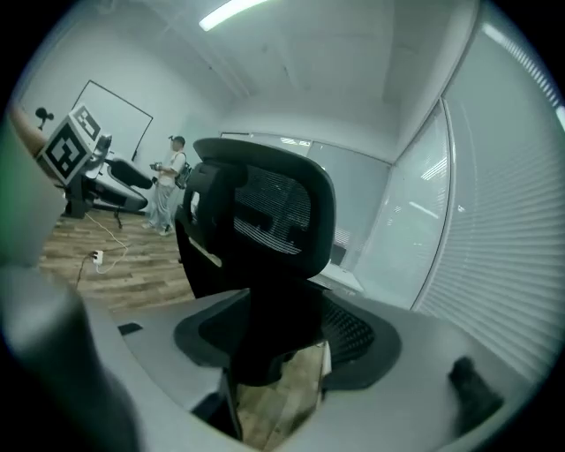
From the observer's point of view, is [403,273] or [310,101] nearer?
[403,273]

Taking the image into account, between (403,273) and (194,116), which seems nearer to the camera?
(403,273)

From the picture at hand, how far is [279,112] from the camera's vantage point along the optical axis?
2250 millimetres

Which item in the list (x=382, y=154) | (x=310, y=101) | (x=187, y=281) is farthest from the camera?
(x=310, y=101)

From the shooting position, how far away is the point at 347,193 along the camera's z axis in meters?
1.725

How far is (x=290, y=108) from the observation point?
7.194 feet

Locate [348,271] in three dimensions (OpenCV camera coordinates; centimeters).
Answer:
(82.2, 60.8, 159.2)

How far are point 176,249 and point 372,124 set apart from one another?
3786 millimetres

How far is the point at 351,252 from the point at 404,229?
0.860 m

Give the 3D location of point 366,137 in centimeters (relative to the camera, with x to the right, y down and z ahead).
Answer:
(129.6, -138.7, 170.1)

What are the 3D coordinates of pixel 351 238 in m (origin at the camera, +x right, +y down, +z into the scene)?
(0.878, 0.185, 1.646)

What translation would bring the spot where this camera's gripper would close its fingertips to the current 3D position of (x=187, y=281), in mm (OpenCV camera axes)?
(-1120, 601, 1174)

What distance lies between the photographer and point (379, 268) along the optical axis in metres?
1.003

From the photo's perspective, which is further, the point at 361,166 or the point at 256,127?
the point at 256,127

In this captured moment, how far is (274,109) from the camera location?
7.572 ft

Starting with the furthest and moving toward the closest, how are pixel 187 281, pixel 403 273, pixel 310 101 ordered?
pixel 310 101
pixel 187 281
pixel 403 273

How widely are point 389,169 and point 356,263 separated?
1443 mm

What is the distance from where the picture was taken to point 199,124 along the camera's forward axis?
7.534 feet

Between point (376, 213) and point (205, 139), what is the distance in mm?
1950

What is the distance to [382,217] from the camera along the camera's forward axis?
140.8cm

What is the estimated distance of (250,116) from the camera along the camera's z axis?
247.5cm

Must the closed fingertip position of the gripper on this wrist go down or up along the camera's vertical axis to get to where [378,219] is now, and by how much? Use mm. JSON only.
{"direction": "up", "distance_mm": 123}

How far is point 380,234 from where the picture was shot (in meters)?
1.283

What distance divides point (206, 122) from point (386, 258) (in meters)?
4.044

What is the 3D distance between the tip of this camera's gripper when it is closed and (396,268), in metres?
1.038

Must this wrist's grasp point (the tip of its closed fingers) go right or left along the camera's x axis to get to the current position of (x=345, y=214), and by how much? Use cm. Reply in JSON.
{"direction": "right", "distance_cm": 82.2}

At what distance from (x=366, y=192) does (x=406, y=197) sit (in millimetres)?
716
